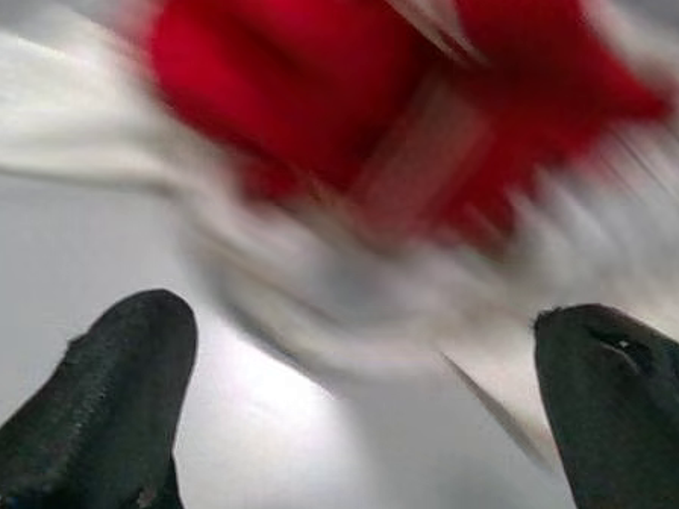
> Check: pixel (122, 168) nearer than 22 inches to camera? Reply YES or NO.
YES
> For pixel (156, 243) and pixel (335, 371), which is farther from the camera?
pixel (156, 243)
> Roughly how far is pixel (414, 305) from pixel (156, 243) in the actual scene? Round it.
Roughly 4 inches.
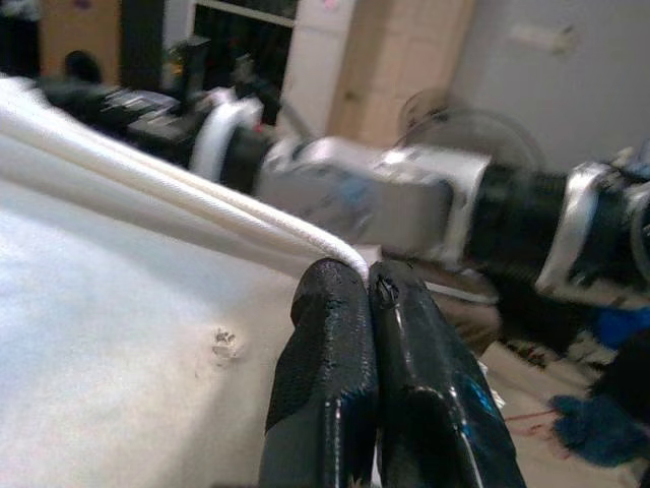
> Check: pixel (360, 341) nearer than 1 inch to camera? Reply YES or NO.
NO
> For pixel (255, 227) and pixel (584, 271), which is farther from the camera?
pixel (584, 271)
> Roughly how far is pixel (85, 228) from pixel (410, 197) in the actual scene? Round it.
Roughly 6 inches.
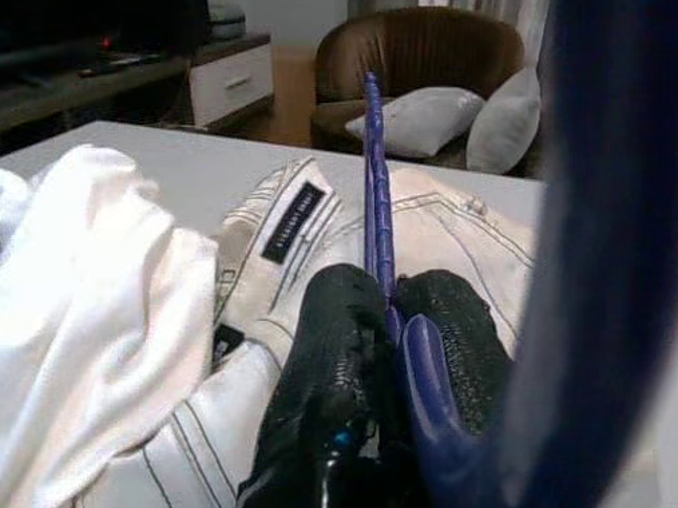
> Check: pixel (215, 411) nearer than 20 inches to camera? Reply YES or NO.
YES
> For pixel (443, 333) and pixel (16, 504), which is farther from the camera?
pixel (16, 504)
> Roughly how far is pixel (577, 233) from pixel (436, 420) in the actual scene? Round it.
Roughly 1 inch.
